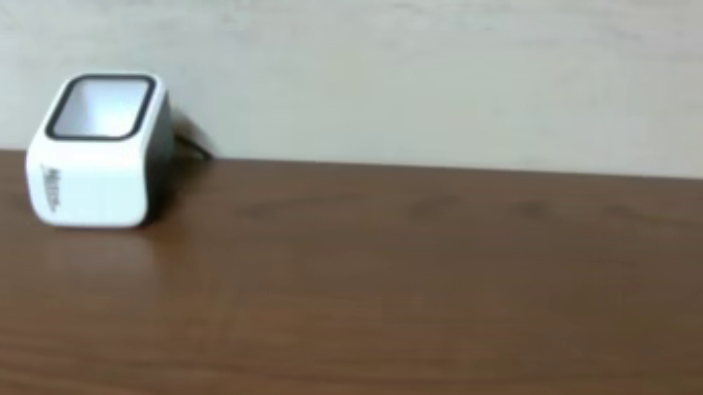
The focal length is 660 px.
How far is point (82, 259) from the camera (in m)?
0.460
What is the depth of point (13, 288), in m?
0.429
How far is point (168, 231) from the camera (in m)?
0.497
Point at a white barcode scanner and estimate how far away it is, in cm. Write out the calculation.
Pixel: (102, 141)
Endpoints: (29, 150), (172, 150)
Size in pixels = 172 - 29 = 143 px
Actual size ≈ 10.5 cm
Depth = focal length · actual size / size in pixels = 660 · 10.5 / 143 = 48.5 cm
